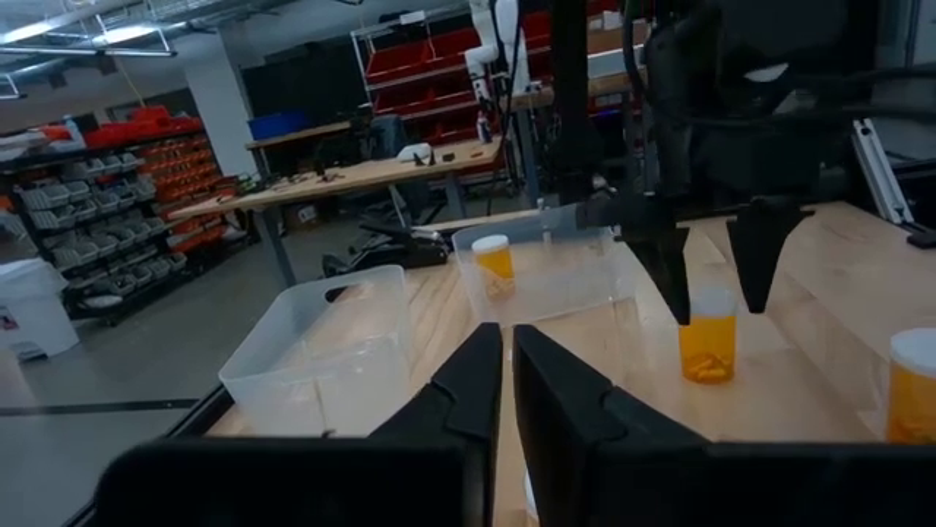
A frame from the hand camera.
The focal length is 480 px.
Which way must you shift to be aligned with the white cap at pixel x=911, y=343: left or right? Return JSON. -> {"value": "right"}
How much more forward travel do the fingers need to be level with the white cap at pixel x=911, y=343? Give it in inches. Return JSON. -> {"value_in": 6.0}
